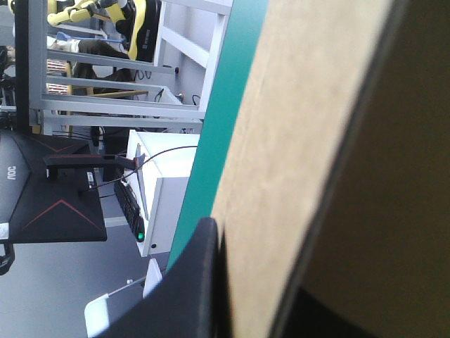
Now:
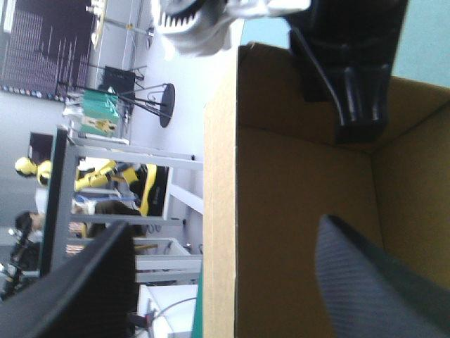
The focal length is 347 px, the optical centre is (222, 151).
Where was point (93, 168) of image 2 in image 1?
[73, 0]
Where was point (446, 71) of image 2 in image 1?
out of view
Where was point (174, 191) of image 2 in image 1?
[166, 35]
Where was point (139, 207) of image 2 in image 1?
[127, 50]
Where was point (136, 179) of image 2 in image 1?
[122, 18]
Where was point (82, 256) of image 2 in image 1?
on the gripper
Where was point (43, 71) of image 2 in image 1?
out of view
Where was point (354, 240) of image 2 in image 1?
on the gripper
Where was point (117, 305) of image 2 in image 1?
on the gripper
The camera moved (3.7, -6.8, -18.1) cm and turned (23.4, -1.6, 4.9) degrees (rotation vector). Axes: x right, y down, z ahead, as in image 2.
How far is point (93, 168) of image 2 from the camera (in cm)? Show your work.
Match in image 1: (73, 0)
Lens distortion: small
Corrected for the turn = (73, 0) rotated by (-23.4, 1.6, -4.9) degrees = (90, 162)
Parallax in y = 162 - 168 = -6 px, too small to triangulate
Estimated depth: about 364.4 cm
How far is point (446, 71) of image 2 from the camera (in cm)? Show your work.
Match in image 1: out of view, so can't triangulate
Estimated depth: about 27.7 cm
